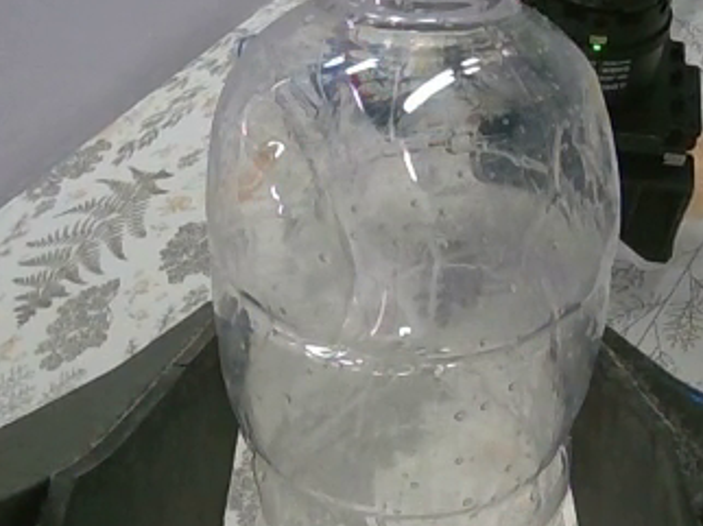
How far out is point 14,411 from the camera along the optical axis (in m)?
0.55

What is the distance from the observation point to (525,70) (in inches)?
3.90

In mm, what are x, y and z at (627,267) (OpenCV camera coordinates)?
(152, 2, 461)

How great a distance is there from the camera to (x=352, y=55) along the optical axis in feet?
0.32

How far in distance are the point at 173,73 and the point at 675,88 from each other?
1.705 ft

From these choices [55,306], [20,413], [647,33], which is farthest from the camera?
[55,306]

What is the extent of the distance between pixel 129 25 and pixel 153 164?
0.486 ft

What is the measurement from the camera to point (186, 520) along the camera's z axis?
0.11 meters

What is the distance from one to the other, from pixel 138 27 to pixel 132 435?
71.2 cm

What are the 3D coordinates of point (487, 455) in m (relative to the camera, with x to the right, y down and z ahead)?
(0.018, 0.025, 0.112)

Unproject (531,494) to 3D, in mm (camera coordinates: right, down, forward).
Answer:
(26, 33, 121)

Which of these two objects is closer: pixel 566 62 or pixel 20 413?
pixel 566 62

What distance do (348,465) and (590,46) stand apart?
0.28m

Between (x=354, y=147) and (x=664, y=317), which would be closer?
(x=354, y=147)

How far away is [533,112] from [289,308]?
0.04m

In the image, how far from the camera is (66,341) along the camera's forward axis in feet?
1.87

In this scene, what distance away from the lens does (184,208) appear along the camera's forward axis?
2.057 ft

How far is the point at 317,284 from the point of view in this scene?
10.2cm

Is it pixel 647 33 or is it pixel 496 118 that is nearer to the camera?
pixel 496 118

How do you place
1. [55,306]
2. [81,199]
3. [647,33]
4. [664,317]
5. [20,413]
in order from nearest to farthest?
[647,33] < [664,317] < [20,413] < [55,306] < [81,199]

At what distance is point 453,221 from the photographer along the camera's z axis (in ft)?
0.32

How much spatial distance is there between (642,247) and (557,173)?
1.149 ft

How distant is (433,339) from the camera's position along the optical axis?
102mm
